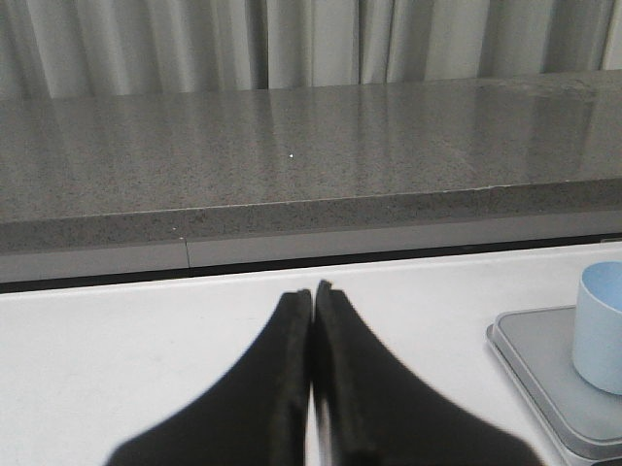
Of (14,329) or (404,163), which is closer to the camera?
(14,329)

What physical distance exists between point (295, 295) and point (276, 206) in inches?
17.26

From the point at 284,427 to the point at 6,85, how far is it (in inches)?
49.42

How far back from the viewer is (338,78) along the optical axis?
112.0 centimetres

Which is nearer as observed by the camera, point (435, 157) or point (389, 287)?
point (389, 287)

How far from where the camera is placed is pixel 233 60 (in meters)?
1.098

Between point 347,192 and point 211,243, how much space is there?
17.4 cm

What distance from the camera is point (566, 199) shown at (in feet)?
1.940

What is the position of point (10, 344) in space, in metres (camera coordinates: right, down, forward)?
(-0.306, 0.135, 0.487)

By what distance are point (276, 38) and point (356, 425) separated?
109.4 centimetres

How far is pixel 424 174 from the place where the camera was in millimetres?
613

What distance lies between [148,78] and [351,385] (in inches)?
45.66

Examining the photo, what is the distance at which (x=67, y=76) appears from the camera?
1.084 meters

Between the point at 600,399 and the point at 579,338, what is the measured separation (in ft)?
0.151

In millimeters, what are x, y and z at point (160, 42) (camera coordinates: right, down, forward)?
(-342, -384, 1087)

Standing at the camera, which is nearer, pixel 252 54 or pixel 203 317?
pixel 203 317

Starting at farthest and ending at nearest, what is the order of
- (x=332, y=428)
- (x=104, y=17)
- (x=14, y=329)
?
(x=104, y=17) → (x=14, y=329) → (x=332, y=428)

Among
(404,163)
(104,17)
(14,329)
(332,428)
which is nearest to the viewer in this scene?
(332,428)

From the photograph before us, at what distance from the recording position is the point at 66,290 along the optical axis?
568 millimetres

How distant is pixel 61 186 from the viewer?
2.018ft

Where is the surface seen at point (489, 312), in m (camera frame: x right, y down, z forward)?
(0.190, 0.108, 0.513)

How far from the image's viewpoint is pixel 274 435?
2.39 inches

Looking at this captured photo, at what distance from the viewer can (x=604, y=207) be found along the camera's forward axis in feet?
1.984
